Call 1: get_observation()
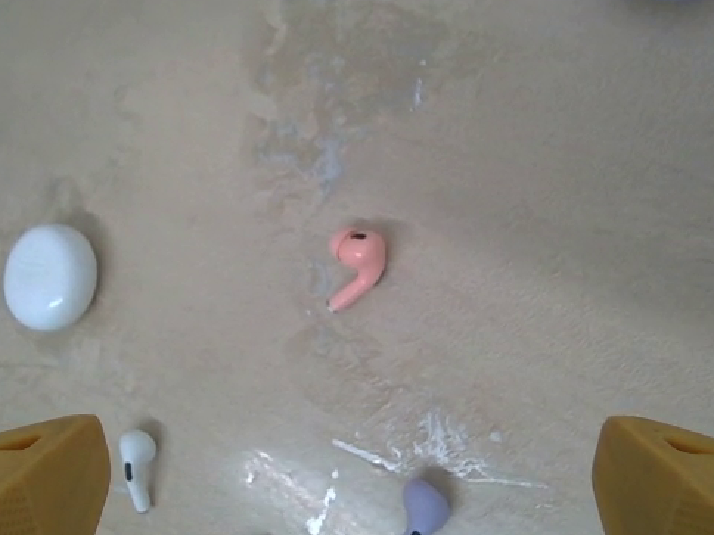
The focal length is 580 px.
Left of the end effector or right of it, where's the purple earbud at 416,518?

right

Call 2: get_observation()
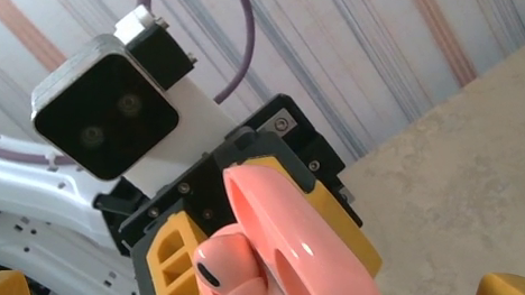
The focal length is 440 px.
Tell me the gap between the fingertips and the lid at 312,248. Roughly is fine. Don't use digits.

two centimetres

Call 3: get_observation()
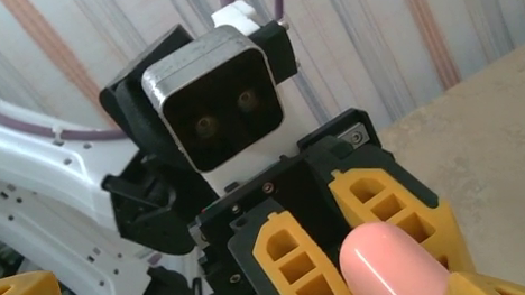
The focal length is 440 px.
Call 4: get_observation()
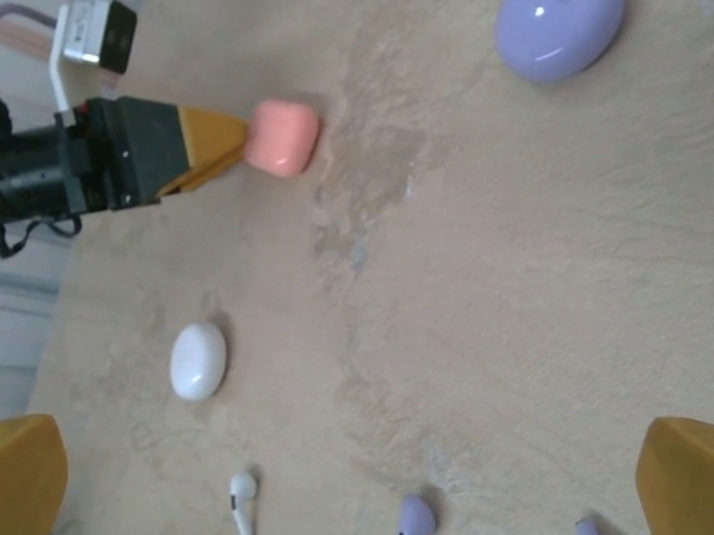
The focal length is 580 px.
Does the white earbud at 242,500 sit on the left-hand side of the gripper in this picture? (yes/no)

yes

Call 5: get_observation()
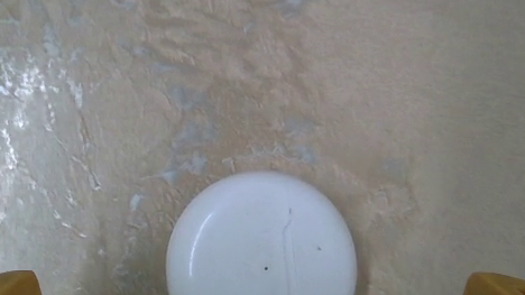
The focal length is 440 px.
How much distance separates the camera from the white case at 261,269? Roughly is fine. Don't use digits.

eleven centimetres

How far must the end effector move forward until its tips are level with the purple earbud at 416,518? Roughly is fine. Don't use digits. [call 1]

five centimetres

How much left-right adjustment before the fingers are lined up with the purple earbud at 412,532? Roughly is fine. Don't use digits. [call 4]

right by two centimetres

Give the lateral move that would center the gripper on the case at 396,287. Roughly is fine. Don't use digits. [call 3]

right by four centimetres

